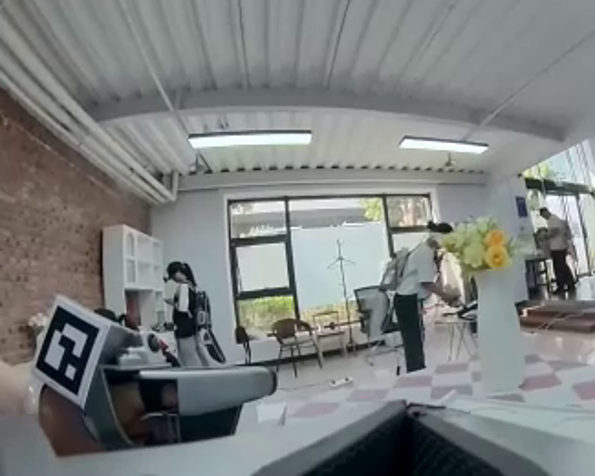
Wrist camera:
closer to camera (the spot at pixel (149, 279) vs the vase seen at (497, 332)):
The vase seen at (497, 332).
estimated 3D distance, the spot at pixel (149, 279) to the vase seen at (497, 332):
3.95 m.
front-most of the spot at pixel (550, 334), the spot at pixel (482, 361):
The spot at pixel (482, 361).
